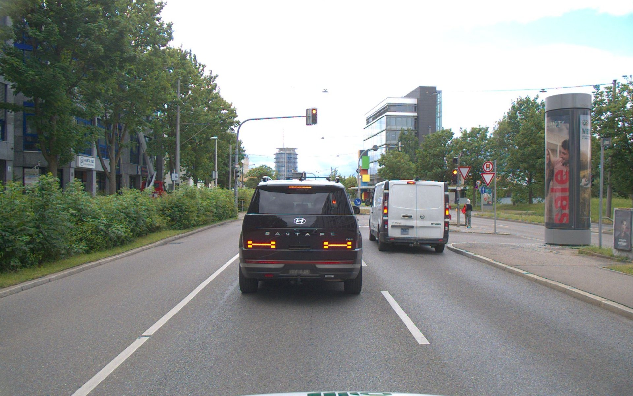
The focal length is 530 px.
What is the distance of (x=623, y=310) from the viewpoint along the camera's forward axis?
23.8 feet

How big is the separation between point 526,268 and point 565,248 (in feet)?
21.0

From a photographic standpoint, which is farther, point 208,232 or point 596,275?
point 208,232

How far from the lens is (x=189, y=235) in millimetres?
20995

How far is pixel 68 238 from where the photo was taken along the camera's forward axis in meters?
11.8

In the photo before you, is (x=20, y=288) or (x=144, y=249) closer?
(x=20, y=288)

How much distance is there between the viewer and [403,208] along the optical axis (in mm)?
14325

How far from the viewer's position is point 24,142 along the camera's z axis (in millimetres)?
33864

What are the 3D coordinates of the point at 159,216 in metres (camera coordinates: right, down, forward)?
(-6.19, 0.80, 20.37)

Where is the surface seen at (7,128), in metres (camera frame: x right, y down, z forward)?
(-16.20, -3.26, 27.44)

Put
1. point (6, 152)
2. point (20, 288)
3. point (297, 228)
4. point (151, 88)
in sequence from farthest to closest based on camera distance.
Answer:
point (151, 88), point (6, 152), point (20, 288), point (297, 228)

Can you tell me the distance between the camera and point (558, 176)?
58.5ft

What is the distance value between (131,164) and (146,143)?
2320 millimetres

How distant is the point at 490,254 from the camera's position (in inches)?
536

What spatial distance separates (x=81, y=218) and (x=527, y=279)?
10584mm

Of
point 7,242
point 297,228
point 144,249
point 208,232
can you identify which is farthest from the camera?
point 208,232

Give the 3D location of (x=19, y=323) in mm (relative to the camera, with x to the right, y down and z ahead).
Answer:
(-3753, 1520, 6610)

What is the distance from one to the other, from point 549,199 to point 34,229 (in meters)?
15.5

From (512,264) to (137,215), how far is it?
1112 centimetres

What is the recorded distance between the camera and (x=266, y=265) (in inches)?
286

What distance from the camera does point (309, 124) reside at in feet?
106

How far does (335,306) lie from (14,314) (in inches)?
170

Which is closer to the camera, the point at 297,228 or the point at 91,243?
the point at 297,228
